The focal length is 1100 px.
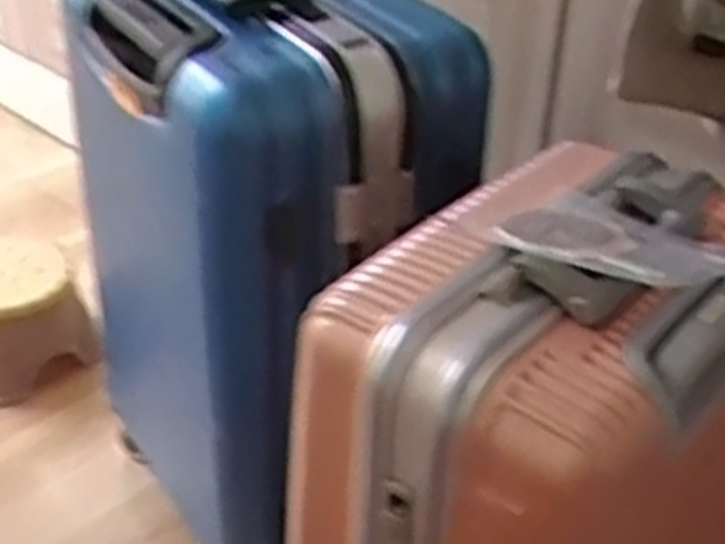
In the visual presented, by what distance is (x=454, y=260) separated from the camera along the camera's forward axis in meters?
0.767

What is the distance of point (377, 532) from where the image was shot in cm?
75.8

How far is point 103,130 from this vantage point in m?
1.123

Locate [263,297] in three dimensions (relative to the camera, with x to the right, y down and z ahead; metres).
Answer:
(-0.089, 0.023, 0.988)

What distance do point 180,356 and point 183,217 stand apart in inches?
7.61

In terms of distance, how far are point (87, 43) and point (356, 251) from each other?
1.181ft

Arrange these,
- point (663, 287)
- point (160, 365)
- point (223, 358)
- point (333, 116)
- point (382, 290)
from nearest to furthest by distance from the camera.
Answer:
point (663, 287) → point (382, 290) → point (333, 116) → point (223, 358) → point (160, 365)

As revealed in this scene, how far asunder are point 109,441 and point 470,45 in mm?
914

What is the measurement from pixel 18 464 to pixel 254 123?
3.053 feet

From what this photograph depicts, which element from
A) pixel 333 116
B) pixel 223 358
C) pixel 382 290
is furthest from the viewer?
pixel 223 358

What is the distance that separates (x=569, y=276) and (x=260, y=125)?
1.056ft

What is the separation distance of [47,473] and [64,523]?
79 mm

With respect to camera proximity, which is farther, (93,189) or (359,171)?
(93,189)

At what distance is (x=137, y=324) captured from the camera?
48.57 inches

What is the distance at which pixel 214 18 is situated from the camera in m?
1.008

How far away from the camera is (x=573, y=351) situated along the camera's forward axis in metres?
0.696

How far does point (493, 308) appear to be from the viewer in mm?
729

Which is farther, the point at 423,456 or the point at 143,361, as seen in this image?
the point at 143,361

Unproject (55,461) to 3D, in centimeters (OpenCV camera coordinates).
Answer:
(-45.9, 28.3, 162.7)

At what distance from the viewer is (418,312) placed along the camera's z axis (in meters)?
0.729

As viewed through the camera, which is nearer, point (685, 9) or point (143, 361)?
point (685, 9)

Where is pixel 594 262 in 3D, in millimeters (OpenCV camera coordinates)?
(151, -6, 714)

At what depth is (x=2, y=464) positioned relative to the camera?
162.9 cm
